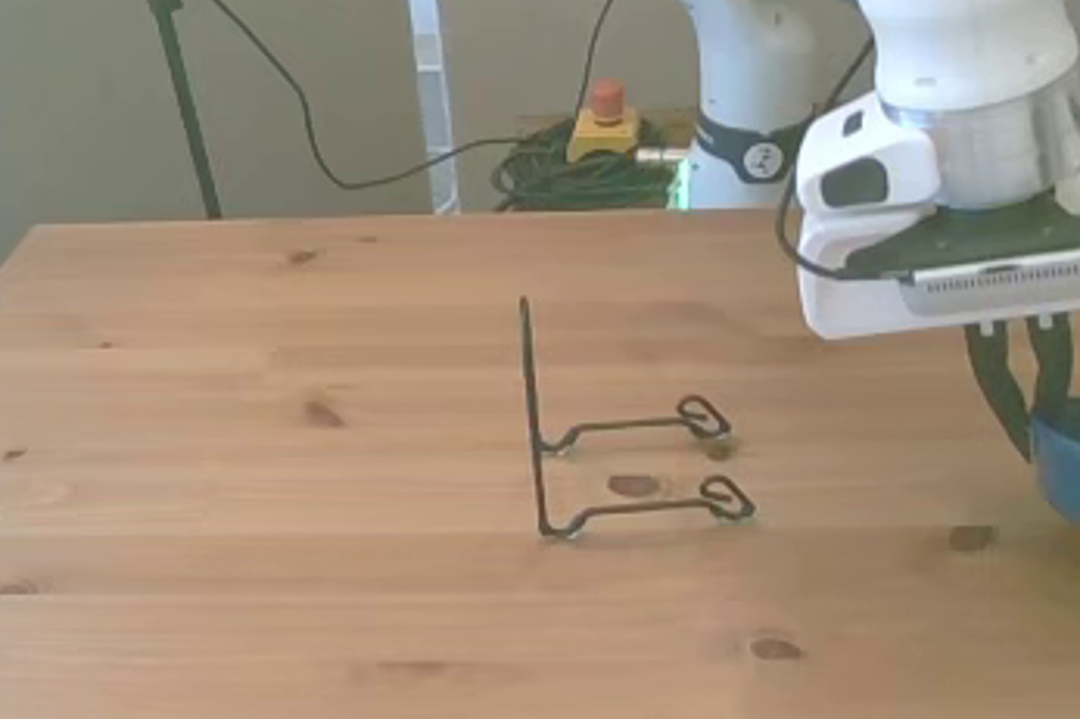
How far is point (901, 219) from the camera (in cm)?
56.1
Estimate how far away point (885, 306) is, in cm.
60.0
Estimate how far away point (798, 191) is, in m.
0.564
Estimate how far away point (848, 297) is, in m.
0.602
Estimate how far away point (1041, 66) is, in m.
0.503
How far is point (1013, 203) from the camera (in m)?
0.544
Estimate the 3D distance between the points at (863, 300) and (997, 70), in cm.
14.1
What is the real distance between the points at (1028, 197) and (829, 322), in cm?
11.6
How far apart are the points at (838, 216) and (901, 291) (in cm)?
5.4
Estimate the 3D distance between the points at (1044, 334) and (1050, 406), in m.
0.044
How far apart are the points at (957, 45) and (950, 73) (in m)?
0.013
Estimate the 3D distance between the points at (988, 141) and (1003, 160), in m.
0.011
